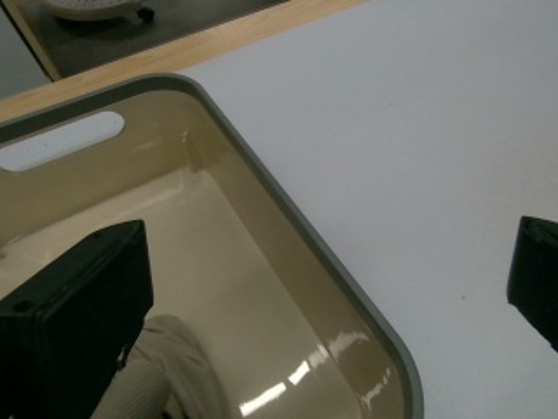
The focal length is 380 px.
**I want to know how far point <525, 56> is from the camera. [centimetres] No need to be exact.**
41cm.

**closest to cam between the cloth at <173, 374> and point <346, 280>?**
Point <346, 280>.

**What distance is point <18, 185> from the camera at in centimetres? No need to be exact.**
27cm.

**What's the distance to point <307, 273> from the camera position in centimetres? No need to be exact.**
21cm.

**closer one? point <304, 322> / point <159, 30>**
Point <304, 322>.

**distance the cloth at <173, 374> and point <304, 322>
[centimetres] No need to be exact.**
9cm.

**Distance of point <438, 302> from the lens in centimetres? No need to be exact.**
25cm.

